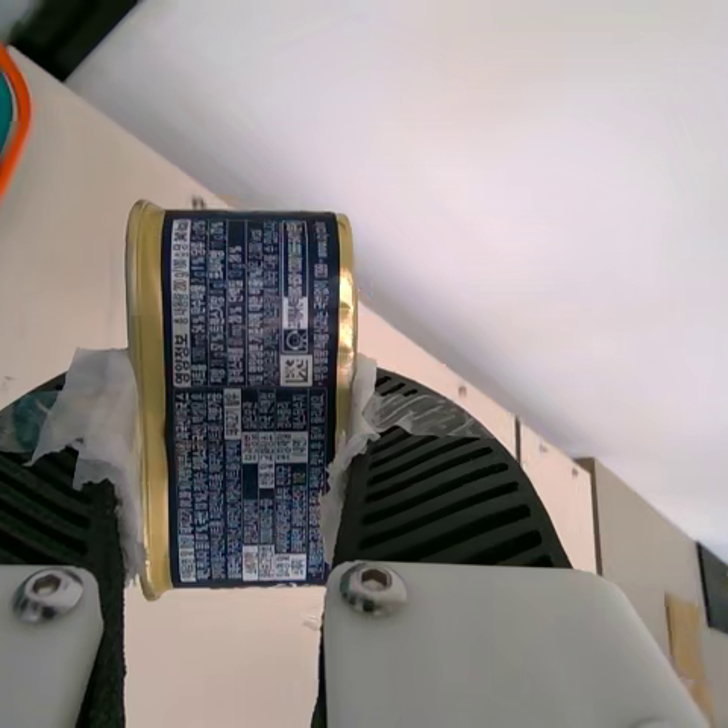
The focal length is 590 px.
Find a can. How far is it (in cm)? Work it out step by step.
Pixel: (240, 296)
Opposite edges: (239, 210), (252, 585)
Apparent size = √((252 − 239)² + (585 − 210)²) = 375 px
Real size ≈ 7.8 cm
Distance from the camera = focal length × real size / apparent size = 590 × 7.8 / 375 = 12.3 cm
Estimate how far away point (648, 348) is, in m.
0.752
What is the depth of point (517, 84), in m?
0.442
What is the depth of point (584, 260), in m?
0.621
